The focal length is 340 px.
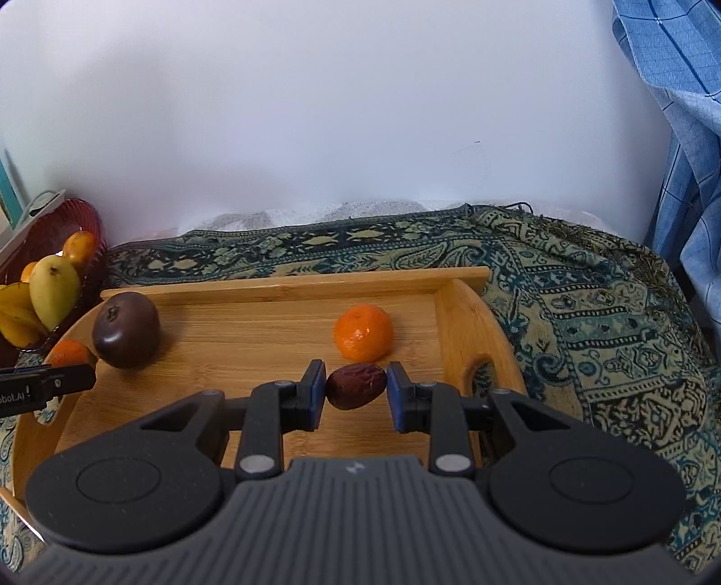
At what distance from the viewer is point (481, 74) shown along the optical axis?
31.4 cm

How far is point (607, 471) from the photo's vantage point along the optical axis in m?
0.044

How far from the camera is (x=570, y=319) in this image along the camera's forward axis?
223 mm

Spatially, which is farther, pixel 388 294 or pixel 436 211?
pixel 436 211

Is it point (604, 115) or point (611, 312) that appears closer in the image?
point (611, 312)

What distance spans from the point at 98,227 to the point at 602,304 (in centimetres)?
53.6

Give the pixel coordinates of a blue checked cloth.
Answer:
(675, 112)

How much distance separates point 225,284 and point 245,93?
256 mm

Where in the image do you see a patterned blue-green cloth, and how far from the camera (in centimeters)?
[608, 315], 21.8 centimeters

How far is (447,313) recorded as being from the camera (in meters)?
0.223

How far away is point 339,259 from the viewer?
32.1 centimetres

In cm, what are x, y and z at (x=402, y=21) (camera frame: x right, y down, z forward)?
(4.9, -29.6, 28.3)

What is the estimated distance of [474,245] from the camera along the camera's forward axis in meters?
0.306

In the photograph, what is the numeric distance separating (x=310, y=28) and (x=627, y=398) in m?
0.458

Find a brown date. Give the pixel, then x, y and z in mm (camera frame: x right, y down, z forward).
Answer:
(355, 385), at (-1, 39, 131)

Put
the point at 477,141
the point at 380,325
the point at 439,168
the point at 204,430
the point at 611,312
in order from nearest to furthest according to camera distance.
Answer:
the point at 204,430 < the point at 380,325 < the point at 611,312 < the point at 477,141 < the point at 439,168

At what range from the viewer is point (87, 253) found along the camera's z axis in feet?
0.993

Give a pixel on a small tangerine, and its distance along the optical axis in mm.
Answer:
(362,333), 198 mm

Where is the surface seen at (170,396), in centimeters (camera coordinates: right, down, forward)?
(-13.4, 7.8, 20.5)

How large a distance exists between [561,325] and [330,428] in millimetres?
182

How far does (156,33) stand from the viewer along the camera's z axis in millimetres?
284
